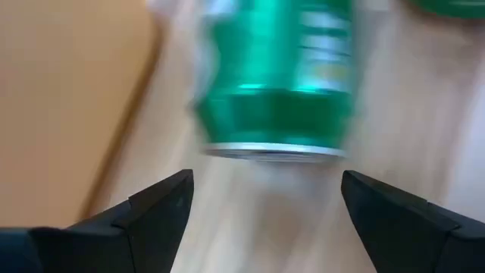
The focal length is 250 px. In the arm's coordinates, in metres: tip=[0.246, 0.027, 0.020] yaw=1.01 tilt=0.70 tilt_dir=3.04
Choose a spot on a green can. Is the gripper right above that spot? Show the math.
Green can: pixel (275, 101)
Spot straight below the gripper: (279, 185)
Gap right in the image ≈ 0.014 m
Gap up in the image ≈ 0.021 m
Image right, in the arm's axes = (cos(yaw), sin(yaw)) = (cos(1.01), sin(1.01)) = (0.532, 0.847)
Image up, in the arm's axes = (-sin(yaw), cos(yaw)) = (-0.847, 0.532)
Move = gap right × image right + gap up × image up = 0.014 × (0.532, 0.847) + 0.021 × (-0.847, 0.532) = (-0.010, 0.023) m
Target = tip + move = (0.246, 0.027) + (-0.010, 0.023) = (0.236, 0.050) m
Length of the move = √((-0.010)² + 0.023²) = 0.025 m
Lined up (within 0.02 m)? 0.025 ≥ 0.02, so no
